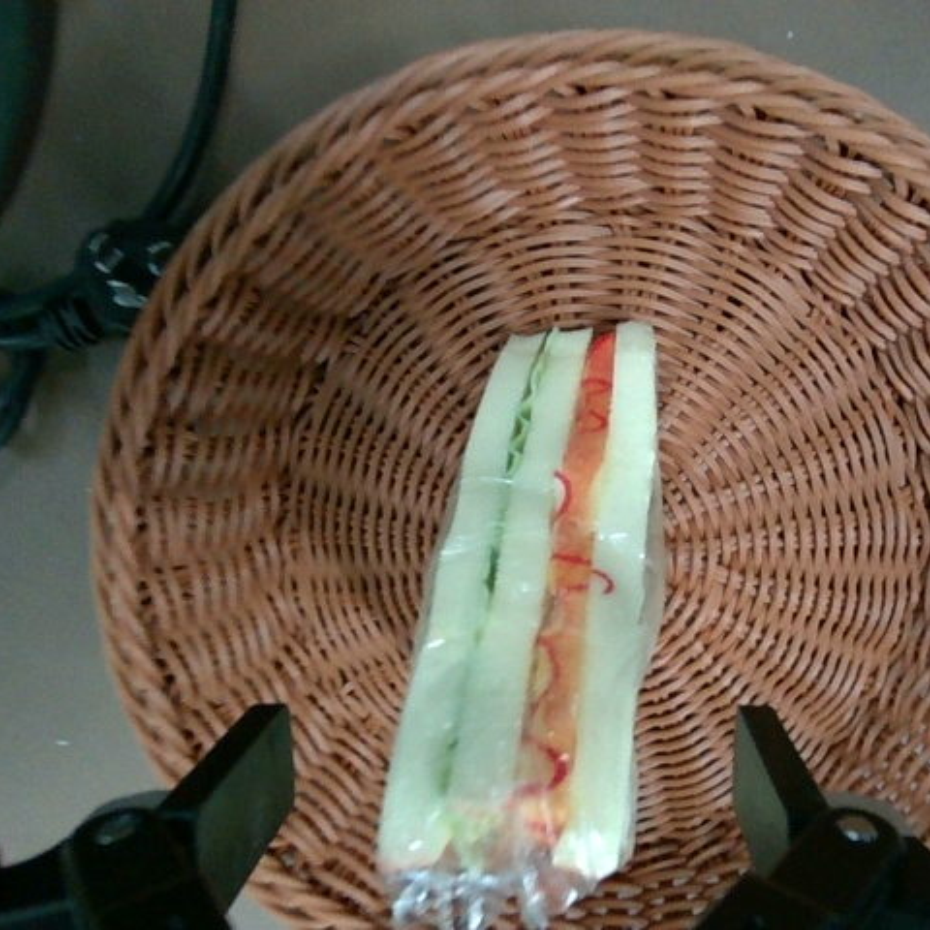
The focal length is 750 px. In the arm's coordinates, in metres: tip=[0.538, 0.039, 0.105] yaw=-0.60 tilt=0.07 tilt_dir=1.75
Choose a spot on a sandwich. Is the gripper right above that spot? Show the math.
Sandwich: pixel (531, 620)
Going straight down, the gripper lands at: (519, 715)
Error right in the image ≈ 0.002 m
Error up in the image ≈ 0.018 m
Image right, in the arm's axes = (cos(yaw), sin(yaw)) = (cos(-0.60), sin(-0.60)) = (0.825, -0.565)
Image up, in the arm's axes = (-sin(yaw), cos(yaw)) = (0.565, 0.825)
Move = error right × image right + error up × image up = 0.002 × (0.825, -0.565) + 0.018 × (0.565, 0.825) = (0.012, 0.014) m
Goal = tip + move = (0.538, 0.039) + (0.012, 0.014) = (0.550, 0.053) m
Distance to move = √(0.012² + 0.014²) = 0.018 m
Lined up (within 0.02 m)? 0.018 < 0.02, so yes
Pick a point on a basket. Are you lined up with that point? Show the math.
Basket: pixel (880, 388)
Going straight down, the gripper lands at: (519, 715)
Error right in the image ≈ 0.107 m
Error up in the image ≈ 0.070 m
Image right, in the arm's axes = (cos(yaw), sin(yaw)) = (cos(-0.60), sin(-0.60)) = (0.825, -0.565)
Image up, in the arm's axes = (-sin(yaw), cos(yaw)) = (0.565, 0.825)
Move = error right × image right + error up × image up = 0.107 × (0.825, -0.565) + 0.070 × (0.565, 0.825) = (0.128, -0.003) m
Goal = tip + move = (0.538, 0.039) + (0.128, -0.003) = (0.666, 0.036) m
Distance to move = √(0.128² + (-0.003)²) = 0.128 m
Lined up (within 0.02 m)? 0.128 ≥ 0.02, so no
